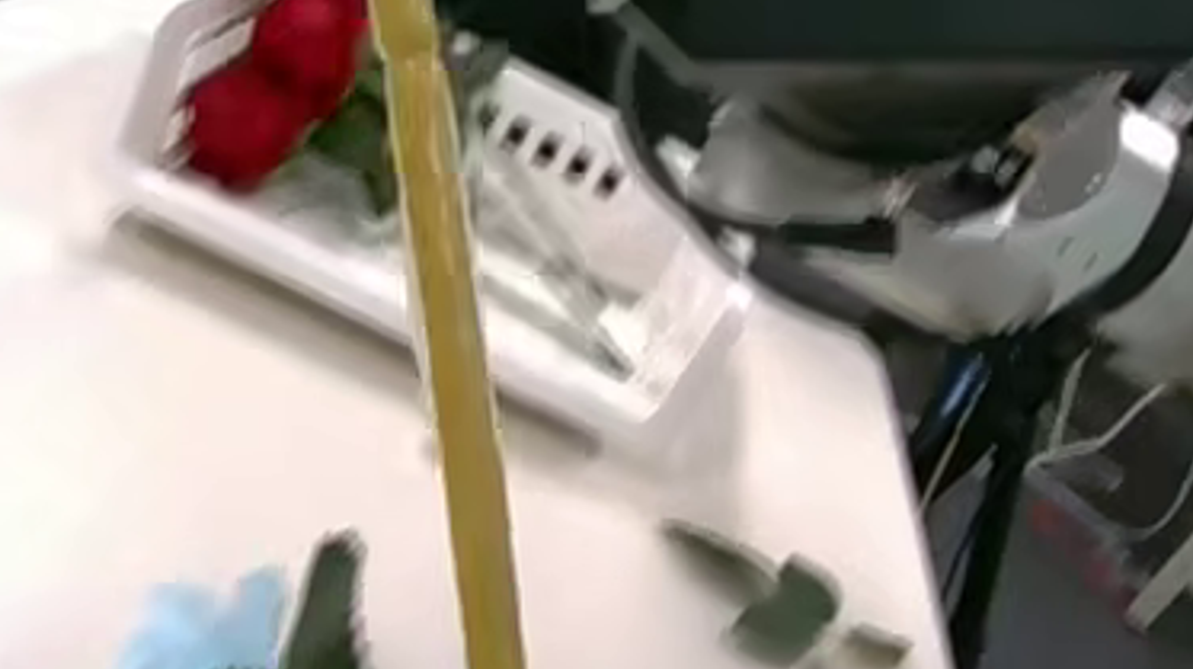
Q: To keep a tool well away from the red rose near <238, 126>, on which side of the leaf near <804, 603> should it wait, left or right in the image?
A: right
Q: As the camera sees it, on which side, right or left, is the leaf free to be touched without a sideways swipe also catching the red rose near <238, 126>?
A: right
